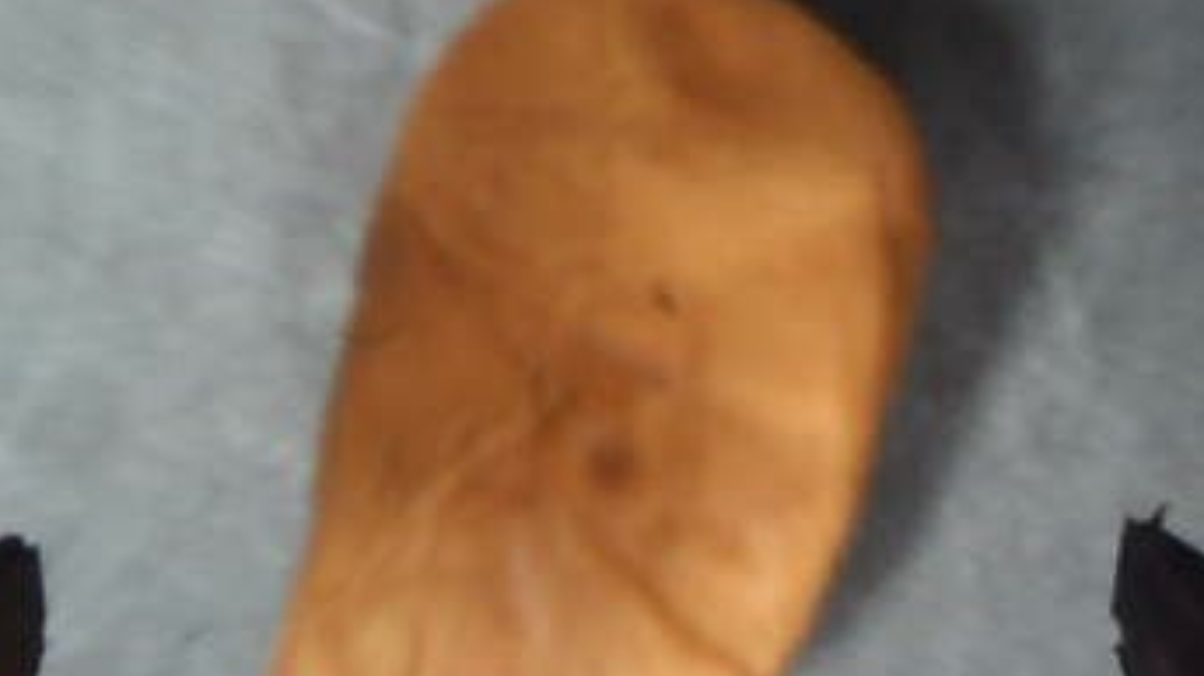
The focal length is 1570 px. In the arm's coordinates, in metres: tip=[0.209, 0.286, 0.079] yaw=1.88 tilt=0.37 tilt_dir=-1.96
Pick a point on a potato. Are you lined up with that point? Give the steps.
Potato: pixel (596, 432)
Going straight down, the gripper lands at: (610, 558)
Offset right in the picture ≈ -0.002 m
Offset up in the picture ≈ 0.010 m
Picture right, in the arm's axes = (cos(yaw), sin(yaw)) = (cos(1.88), sin(1.88)) = (-0.304, 0.953)
Picture up, in the arm's axes = (-sin(yaw), cos(yaw)) = (-0.953, -0.304)
Move = offset right × picture right + offset up × picture up = -0.002 × (-0.304, 0.953) + 0.010 × (-0.953, -0.304) = (-0.009, -0.005) m
Goal = tip + move = (0.209, 0.286) + (-0.009, -0.005) = (0.200, 0.281) m
Distance to move = √((-0.009)² + (-0.005)²) = 0.010 m
Lined up (within 0.02 m)? 0.010 < 0.02, so yes
